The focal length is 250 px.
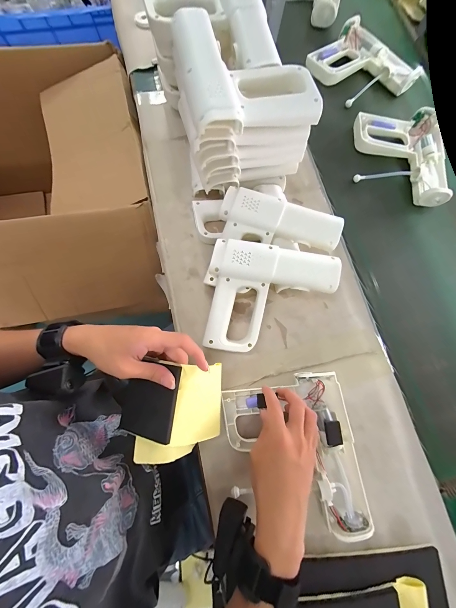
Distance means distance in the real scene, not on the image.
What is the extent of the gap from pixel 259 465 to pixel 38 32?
1.173 m

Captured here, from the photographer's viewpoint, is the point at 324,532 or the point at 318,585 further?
the point at 324,532

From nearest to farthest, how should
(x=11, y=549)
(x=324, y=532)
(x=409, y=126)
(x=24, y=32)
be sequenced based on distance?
(x=11, y=549)
(x=324, y=532)
(x=409, y=126)
(x=24, y=32)

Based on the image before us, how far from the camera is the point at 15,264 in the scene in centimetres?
49.2

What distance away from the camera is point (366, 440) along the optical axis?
393 millimetres

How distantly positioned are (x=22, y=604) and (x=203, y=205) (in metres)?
0.495

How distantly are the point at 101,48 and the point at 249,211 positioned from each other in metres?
0.583

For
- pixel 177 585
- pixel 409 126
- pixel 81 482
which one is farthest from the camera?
pixel 177 585

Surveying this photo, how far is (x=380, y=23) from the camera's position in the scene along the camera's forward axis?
786mm

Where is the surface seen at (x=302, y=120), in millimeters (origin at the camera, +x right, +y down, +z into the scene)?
(108, -266, 359)

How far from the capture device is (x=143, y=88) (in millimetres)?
551

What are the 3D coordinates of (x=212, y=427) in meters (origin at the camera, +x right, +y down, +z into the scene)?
(-0.021, 0.168, 0.338)

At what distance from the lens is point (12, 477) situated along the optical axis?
207 mm

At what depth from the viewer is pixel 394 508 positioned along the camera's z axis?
1.212ft

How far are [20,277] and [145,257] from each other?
0.246m

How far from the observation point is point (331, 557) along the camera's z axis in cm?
34.3

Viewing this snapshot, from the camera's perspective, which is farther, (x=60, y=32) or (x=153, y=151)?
(x=60, y=32)

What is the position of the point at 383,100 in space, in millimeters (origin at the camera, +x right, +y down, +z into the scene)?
(378, -495, 605)

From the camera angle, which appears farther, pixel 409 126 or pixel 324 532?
pixel 409 126

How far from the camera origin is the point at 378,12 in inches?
30.51

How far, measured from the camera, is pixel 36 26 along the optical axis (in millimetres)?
681

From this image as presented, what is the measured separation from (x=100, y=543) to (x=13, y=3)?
1.394 metres

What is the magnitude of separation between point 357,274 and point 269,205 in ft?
0.725
